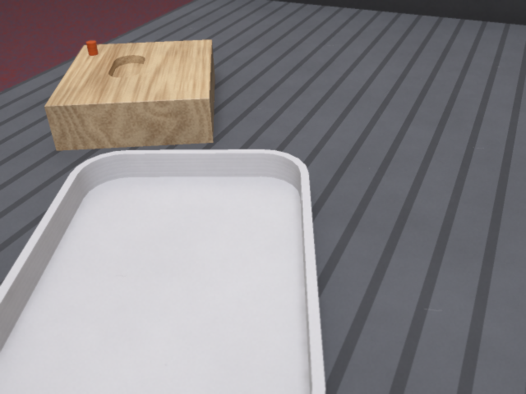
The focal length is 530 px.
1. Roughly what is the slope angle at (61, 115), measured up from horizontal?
90°
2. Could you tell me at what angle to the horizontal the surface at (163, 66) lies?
0°
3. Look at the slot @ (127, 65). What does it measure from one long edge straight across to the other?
2.4 centimeters
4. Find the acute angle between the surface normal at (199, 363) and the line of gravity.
0°
